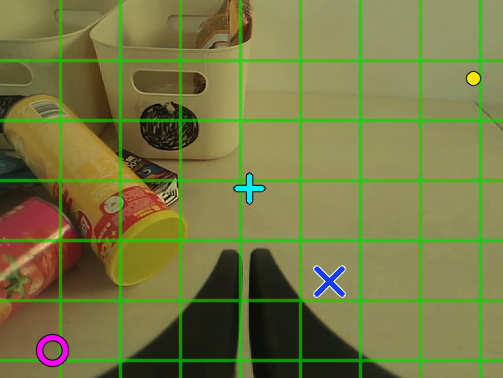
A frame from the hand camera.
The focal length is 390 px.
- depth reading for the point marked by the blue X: 34.3 centimetres.
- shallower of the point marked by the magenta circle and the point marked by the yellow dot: The point marked by the magenta circle.
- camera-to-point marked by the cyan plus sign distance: 44.8 centimetres.
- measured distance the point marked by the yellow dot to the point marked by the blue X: 48.3 centimetres.
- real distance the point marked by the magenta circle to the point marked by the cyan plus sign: 24.4 centimetres.
